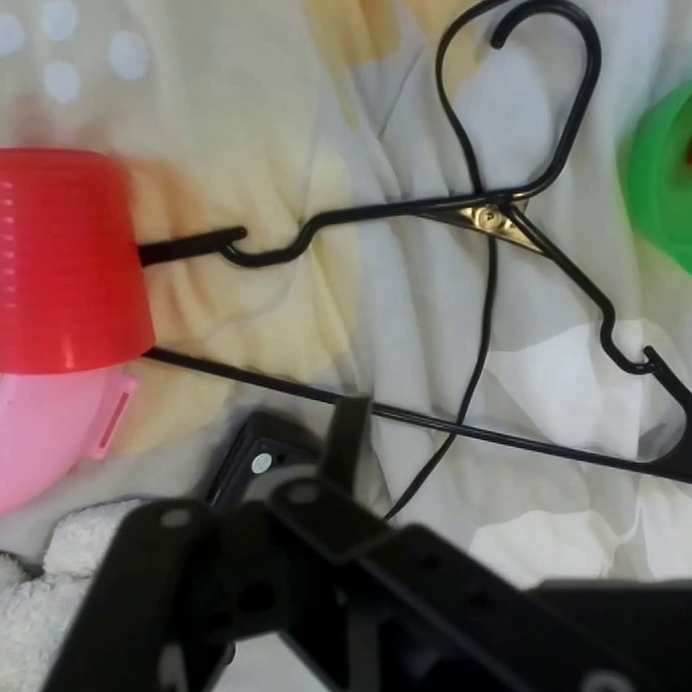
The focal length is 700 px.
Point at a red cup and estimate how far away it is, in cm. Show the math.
Pixel: (55, 286)
Edges: (59, 150), (59, 373)
Apparent size = 373 − 150 = 223 px
Real size ≈ 9.0 cm
Depth = focal length × real size / apparent size = 700 × 9.0 / 223 = 28.3 cm
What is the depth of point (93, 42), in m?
0.30
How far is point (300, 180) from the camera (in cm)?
34.4
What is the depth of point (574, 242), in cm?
38.4
